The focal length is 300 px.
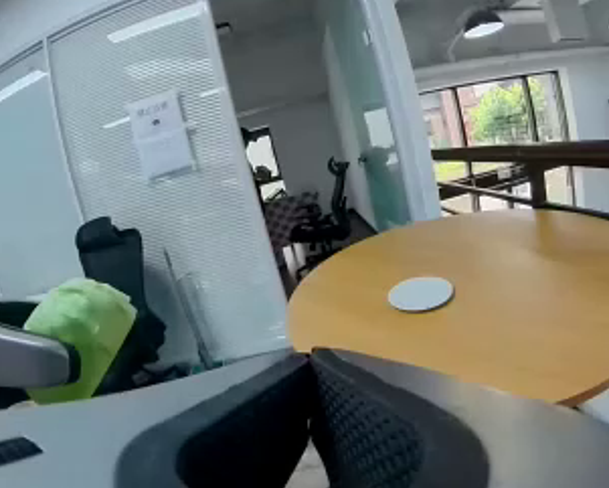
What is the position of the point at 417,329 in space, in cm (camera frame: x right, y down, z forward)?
(22.8, 17.7, 59.7)

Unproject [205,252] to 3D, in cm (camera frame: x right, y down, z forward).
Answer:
(-59.0, 5.5, 178.7)

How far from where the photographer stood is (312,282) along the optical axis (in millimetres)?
989

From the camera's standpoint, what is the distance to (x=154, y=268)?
1.799 m

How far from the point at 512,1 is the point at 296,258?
14.895 ft

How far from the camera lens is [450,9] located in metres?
3.639

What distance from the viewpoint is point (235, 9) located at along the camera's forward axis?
3.191m

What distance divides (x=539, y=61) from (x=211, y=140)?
620.0 centimetres

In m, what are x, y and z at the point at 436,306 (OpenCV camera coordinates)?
(0.286, 0.143, 0.640)

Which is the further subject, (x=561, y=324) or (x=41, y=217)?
(x=41, y=217)

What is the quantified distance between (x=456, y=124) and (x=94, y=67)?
5446mm

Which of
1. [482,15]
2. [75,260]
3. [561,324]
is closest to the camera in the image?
[561,324]

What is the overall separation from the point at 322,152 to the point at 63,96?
142.41 inches

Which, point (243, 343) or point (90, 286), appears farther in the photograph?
point (243, 343)

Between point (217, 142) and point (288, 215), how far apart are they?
1731 mm

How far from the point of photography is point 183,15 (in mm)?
1412

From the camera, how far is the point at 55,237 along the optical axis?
1.751m

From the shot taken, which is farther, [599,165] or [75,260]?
[75,260]

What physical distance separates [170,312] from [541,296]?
1.918 meters

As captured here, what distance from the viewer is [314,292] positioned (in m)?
0.906

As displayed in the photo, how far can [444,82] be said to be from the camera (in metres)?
4.383

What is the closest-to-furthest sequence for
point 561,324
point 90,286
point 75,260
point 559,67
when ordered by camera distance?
point 90,286 < point 561,324 < point 75,260 < point 559,67

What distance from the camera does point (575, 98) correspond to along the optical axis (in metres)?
4.377
